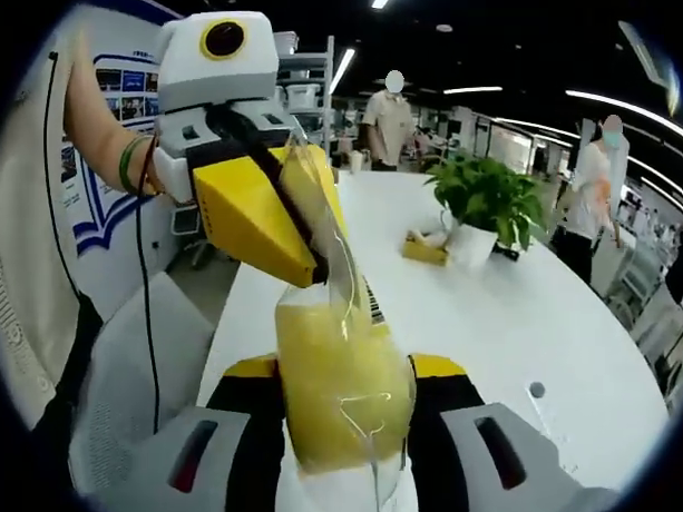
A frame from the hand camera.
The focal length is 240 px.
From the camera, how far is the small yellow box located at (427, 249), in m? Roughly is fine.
Somewhere near 0.62 metres.
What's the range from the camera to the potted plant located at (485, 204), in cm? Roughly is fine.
The potted plant located at (485, 204) sits about 48 centimetres away.
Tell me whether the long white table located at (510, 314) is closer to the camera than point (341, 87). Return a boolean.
true
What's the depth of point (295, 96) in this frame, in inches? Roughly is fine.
The depth is 74 inches.
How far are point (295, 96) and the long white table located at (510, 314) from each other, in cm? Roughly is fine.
Somewhere around 237 centimetres.
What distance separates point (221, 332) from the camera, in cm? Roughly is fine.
Looks like 41 centimetres.
